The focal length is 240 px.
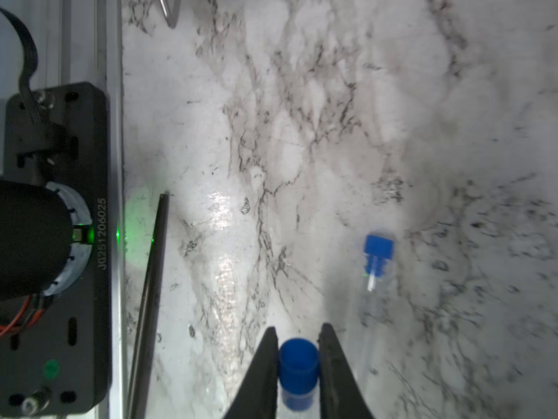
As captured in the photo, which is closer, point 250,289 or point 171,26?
point 250,289

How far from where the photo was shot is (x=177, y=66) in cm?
17.7

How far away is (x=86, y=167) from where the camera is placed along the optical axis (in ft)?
0.552

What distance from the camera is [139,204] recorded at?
172 mm

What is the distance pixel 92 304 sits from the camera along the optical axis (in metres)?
0.159

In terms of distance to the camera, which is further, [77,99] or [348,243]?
[77,99]

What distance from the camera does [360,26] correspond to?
158 millimetres

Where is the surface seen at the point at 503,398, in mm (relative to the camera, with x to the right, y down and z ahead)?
(124, 97, 128)

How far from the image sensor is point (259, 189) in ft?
0.523

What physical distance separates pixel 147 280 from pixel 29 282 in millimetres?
54

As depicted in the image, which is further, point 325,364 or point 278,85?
point 278,85

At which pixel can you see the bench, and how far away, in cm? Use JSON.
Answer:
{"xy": [333, 106], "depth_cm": 15.6}

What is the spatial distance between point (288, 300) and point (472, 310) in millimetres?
107

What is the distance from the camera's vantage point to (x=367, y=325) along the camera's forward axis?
0.142 metres

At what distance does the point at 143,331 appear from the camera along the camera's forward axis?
15.8cm

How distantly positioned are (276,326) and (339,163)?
0.103 meters

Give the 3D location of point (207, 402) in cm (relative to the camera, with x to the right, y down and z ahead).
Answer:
(-4.3, 11.0, 15.3)

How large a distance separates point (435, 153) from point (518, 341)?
0.359 feet
